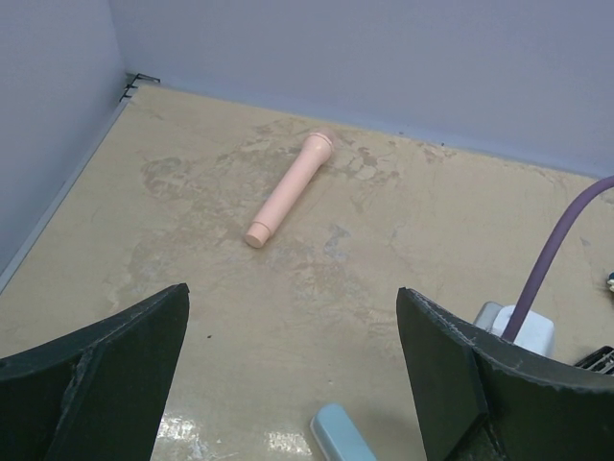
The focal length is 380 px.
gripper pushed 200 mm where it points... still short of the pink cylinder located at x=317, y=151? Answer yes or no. yes
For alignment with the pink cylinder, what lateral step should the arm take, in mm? right by 17 mm
